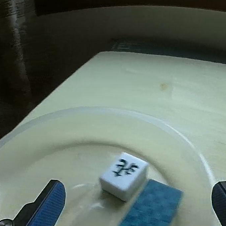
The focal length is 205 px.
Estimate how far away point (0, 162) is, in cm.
19.0
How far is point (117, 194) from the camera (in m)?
0.17
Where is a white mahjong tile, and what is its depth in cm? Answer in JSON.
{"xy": [124, 175], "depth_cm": 17.6}
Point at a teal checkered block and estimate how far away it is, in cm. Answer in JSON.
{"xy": [147, 223], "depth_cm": 12.9}
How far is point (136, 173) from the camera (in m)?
0.18
